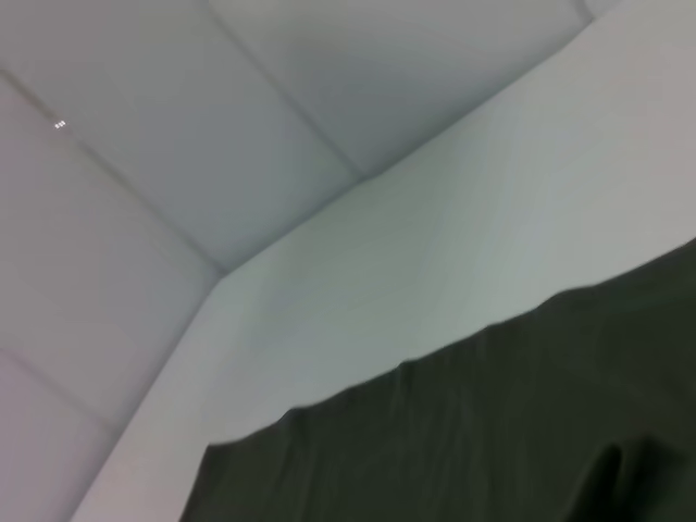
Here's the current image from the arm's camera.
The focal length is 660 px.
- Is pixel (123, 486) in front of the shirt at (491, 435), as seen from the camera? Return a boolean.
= false
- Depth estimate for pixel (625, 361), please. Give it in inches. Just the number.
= 14.7
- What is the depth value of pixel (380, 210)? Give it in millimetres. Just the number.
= 881
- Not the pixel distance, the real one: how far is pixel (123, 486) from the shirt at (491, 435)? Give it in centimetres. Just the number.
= 59.0
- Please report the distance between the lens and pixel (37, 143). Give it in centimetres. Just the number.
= 111.1
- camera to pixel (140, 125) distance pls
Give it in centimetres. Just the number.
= 109.8
